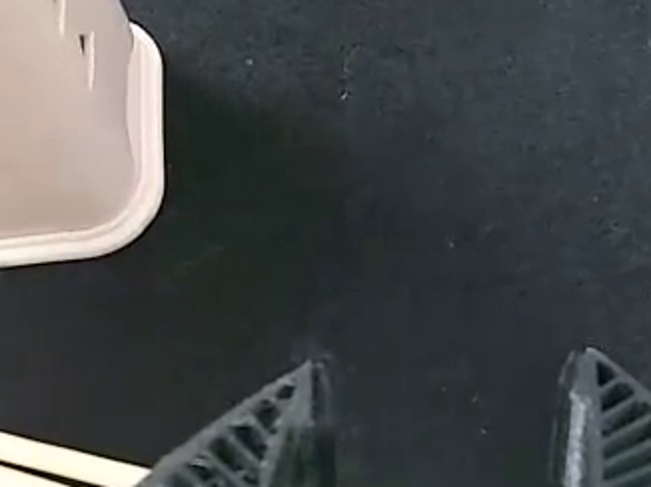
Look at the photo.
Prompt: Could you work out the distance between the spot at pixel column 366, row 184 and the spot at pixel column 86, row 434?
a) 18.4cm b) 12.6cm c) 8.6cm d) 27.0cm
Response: c)

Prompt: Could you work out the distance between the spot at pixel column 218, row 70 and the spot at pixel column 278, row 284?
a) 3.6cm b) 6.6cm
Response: b)

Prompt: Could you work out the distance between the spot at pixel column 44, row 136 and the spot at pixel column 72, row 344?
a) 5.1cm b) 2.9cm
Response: a)

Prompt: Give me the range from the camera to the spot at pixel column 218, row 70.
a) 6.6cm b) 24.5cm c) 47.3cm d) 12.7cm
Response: b)

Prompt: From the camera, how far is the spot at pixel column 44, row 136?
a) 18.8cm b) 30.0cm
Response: a)

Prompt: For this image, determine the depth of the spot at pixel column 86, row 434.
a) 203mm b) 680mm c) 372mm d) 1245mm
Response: a)

